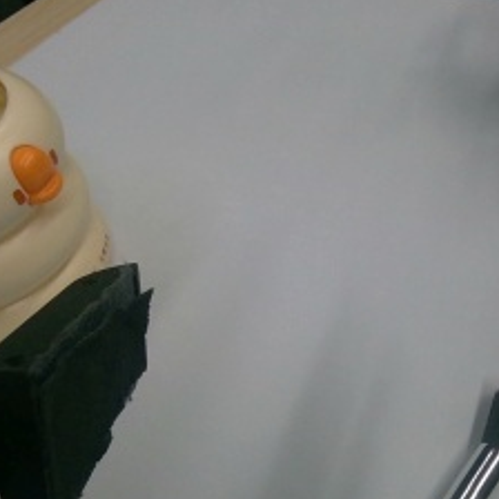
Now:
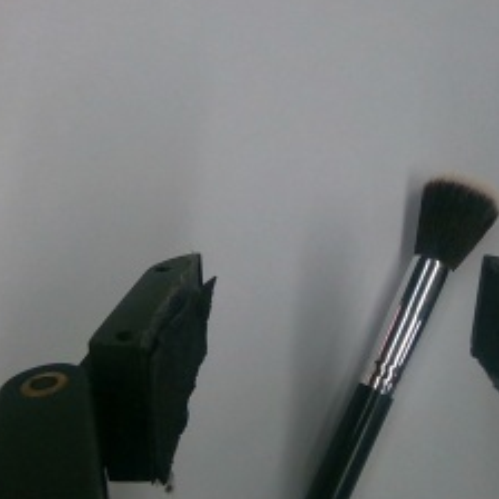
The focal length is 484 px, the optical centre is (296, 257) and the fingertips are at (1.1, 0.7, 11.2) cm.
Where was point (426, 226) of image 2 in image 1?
[494, 422]
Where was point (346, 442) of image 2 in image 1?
out of view
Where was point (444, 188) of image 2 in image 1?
out of view
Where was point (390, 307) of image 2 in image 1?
[455, 480]
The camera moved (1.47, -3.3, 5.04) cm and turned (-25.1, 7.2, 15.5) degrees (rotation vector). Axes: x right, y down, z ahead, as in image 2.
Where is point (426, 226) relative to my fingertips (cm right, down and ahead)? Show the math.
Match in image 1: (494, 422)
Lens distortion: small
Corrected for the turn = (494, 422) rotated by (25.1, -7.2, -15.5) degrees = (428, 157)
Disparity in y = 157 − 226 = -69 px
Pixels from centre = 157 − 257 = -100 px
Depth = (focal length × move down − pixels from centre × move ahead) / disparity = (484 × (-3.3) − (-100) × 5.04) / (-69) = (-1597.2 − (-504)) / (-69) = -1093.2 / (-69) = 15.8 cm
Right of the camera = (x − centre x) × depth / focal length = (426 − 296) × 15.8 / 484 = 4.2 cm
Down from the camera = (y − centre y) × depth / focal length = (226 − 257) × 15.8 / 484 = -1.0 cm
From the fingertips = (right, down, depth) − fingertips = (4.2, -1.0, 15.8) − (1.1, 0.7, 11.2) = (3.1, -1.7, 4.6) cm
If I closed now, would that point be between the fingertips? no
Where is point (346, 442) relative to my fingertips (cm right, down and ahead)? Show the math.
Match in image 1: out of view, so can't triangulate
Depth ≈ 14.5 cm
Right of the camera = (x − centre x) × depth / focal length = (346 − 296) × 14.5 / 484 = 1.5 cm
Down from the camera = (y − centre y) × depth / focal length = (442 − 257) × 14.5 / 484 = 5.5 cm
From the fingertips = (right, down, depth) − fingertips = (1.5, 5.5, 14.5) − (1.1, 0.7, 11.2) = (0.4, 4.8, 3.3) cm
If I closed now, would that point be between the fingertips? no
